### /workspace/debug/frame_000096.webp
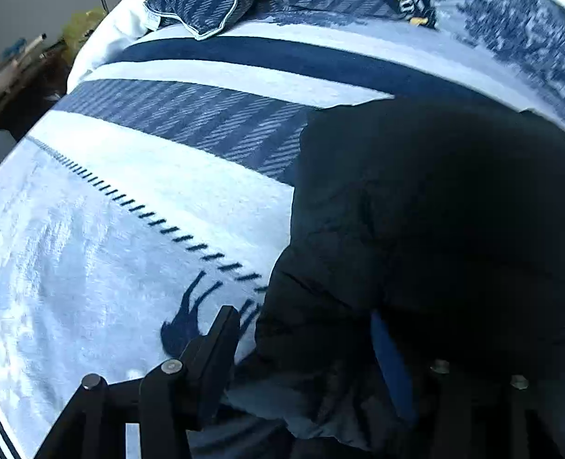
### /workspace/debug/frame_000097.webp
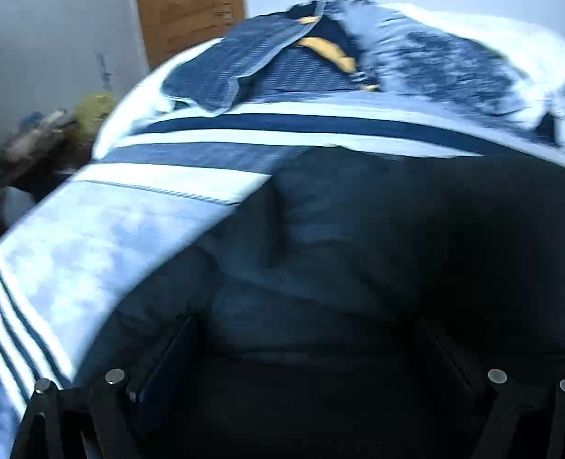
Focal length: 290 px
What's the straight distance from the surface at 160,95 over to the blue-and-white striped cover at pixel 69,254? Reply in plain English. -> Roughly 0.719 meters in a straight line.
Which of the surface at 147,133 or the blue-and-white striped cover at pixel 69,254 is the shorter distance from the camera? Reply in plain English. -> The blue-and-white striped cover at pixel 69,254.
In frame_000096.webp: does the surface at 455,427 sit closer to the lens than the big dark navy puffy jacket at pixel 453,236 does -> Yes
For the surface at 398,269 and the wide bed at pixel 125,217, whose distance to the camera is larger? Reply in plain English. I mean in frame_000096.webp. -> That's the wide bed at pixel 125,217.
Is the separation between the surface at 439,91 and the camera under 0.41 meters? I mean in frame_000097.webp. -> No
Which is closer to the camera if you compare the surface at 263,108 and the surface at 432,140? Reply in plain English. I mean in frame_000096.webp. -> The surface at 432,140 is the nearer one.
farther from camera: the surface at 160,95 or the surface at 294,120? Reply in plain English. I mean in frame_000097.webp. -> The surface at 160,95, by depth.
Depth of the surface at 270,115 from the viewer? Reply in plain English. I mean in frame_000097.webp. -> I'd say 0.599 meters.
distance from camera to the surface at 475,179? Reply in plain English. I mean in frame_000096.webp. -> About 0.096 meters from the camera.
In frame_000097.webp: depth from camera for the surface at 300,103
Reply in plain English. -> The camera is 0.658 meters from the surface at 300,103.
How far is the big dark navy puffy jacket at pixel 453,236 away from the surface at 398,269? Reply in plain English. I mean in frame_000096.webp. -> approx 0.026 meters
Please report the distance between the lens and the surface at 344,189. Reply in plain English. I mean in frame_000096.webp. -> The depth is 0.119 meters.
